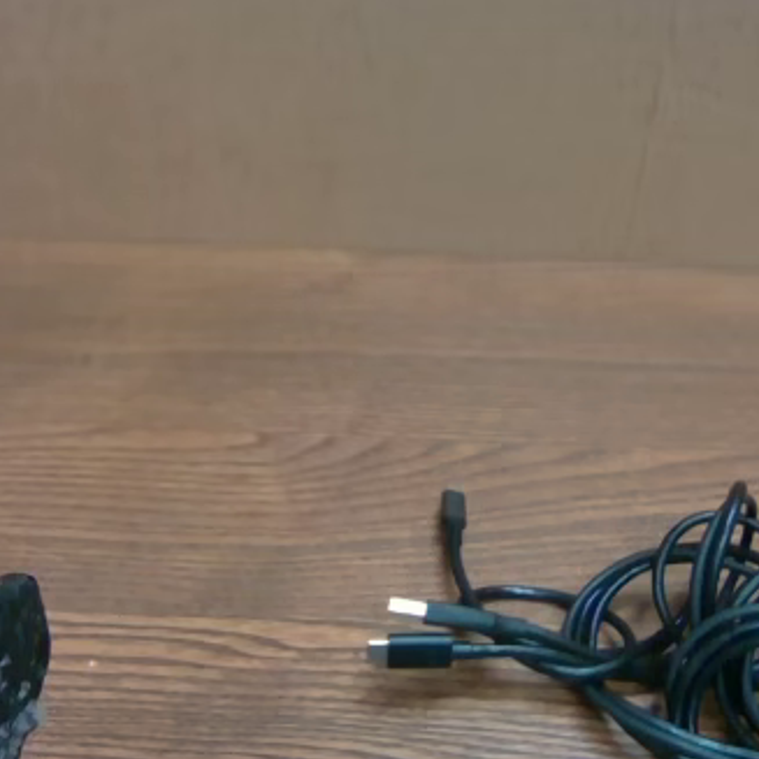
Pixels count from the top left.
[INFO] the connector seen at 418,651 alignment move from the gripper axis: left by 0.3 centimeters / down by 13.0 centimeters
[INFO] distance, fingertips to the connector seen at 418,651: 17.2 centimeters
